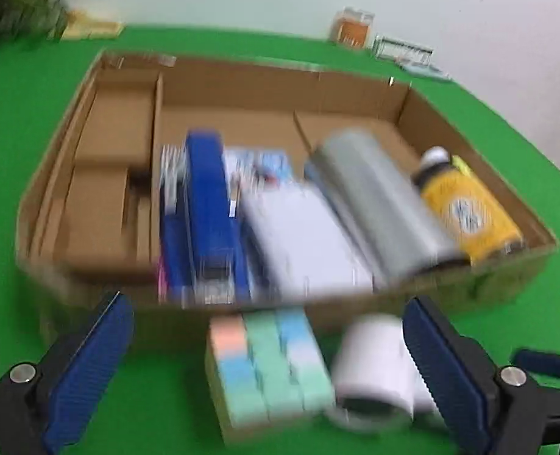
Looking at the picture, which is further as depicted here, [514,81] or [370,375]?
[514,81]

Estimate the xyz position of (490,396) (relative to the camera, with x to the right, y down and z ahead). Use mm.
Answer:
(47, 38, 68)

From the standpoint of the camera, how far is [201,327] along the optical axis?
0.660 feet

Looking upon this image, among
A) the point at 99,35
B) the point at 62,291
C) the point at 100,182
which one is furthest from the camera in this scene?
the point at 99,35

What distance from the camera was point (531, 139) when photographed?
1.414 meters

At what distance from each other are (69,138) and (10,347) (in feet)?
0.547

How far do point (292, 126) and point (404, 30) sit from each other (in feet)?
2.387

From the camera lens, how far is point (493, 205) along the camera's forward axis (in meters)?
0.272

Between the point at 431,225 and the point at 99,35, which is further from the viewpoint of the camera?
the point at 99,35

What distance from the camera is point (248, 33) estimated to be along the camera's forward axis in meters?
0.833

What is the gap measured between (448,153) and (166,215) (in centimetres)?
35.1

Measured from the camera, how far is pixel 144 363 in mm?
219

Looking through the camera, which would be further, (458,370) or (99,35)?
(99,35)

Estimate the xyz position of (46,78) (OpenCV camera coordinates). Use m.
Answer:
(-0.370, -0.227, 0.479)

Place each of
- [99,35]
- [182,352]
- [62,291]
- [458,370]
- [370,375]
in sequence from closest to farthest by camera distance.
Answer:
[458,370] → [62,291] → [370,375] → [182,352] → [99,35]

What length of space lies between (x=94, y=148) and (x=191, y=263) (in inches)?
6.08

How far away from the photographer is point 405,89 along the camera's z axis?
500 millimetres

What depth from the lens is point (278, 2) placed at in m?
0.817

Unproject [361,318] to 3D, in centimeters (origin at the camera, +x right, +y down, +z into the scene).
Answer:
(5.1, 5.8, 22.9)

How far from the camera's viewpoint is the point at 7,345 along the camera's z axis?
7.74 inches

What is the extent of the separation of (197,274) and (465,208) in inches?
8.10

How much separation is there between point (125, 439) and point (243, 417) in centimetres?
8.2

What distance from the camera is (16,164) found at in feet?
1.058
